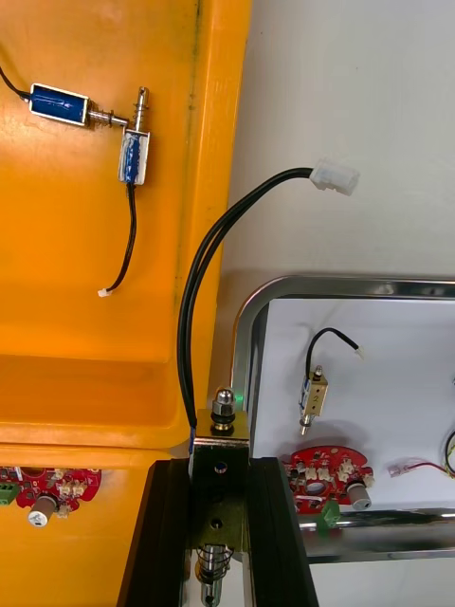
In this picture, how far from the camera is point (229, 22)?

15.3 centimeters, roughly.

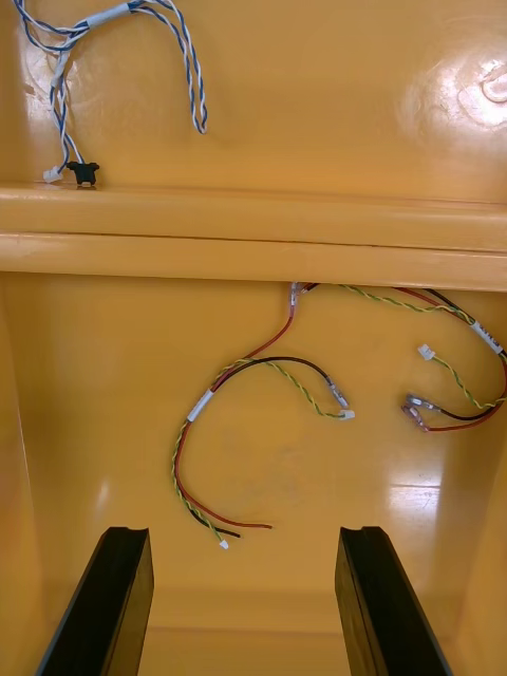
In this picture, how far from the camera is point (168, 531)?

27.9 centimeters, roughly.

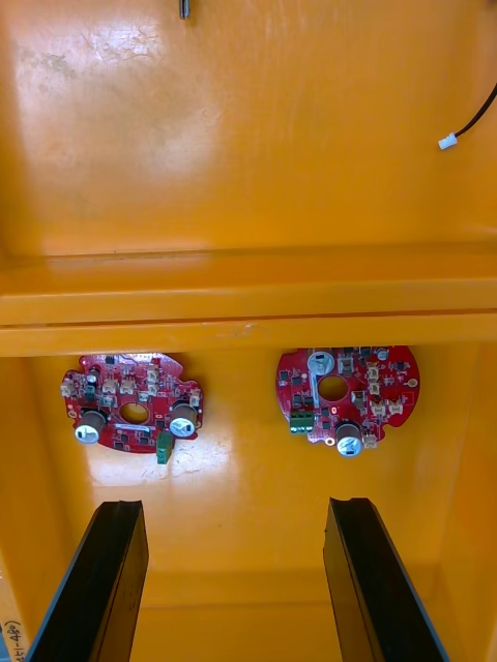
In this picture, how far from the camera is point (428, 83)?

21.3 centimeters, roughly.

